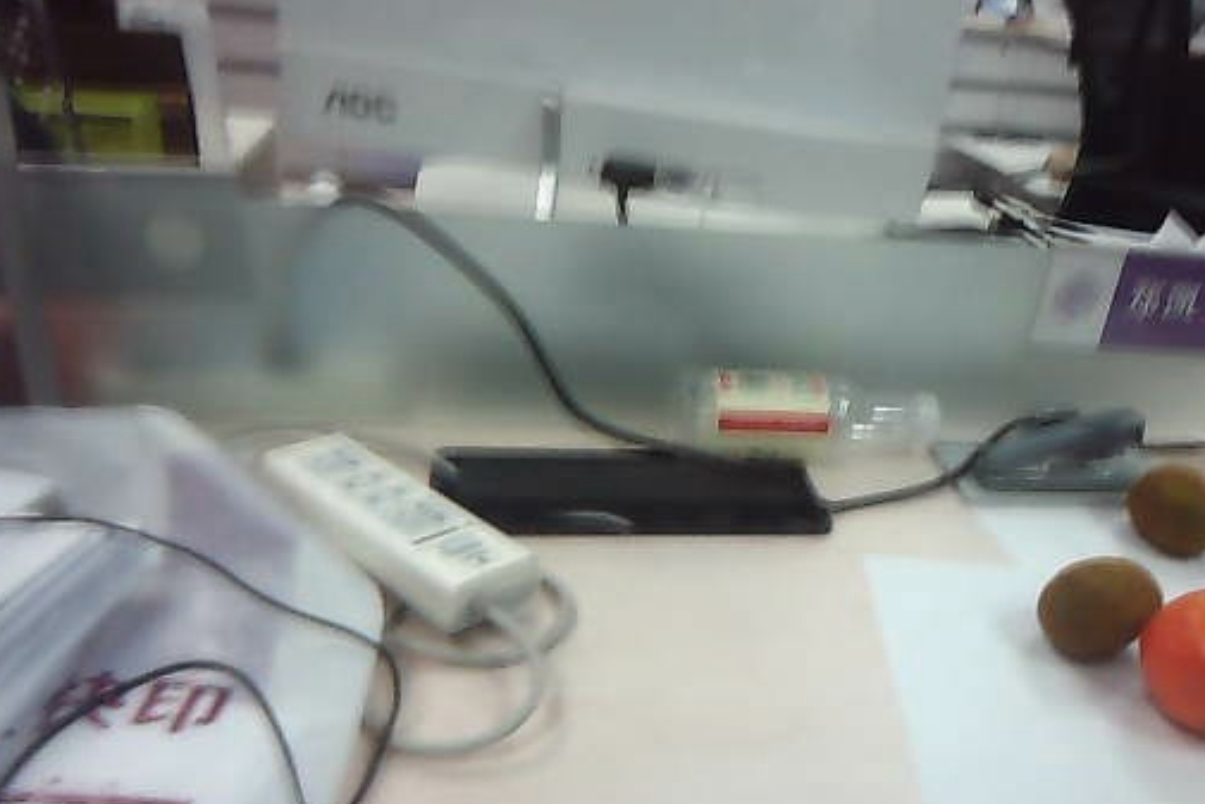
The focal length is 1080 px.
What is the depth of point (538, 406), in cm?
80.1
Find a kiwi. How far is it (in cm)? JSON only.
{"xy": [1098, 602], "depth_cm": 60.5}
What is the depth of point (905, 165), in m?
0.89
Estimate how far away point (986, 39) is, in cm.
369.4
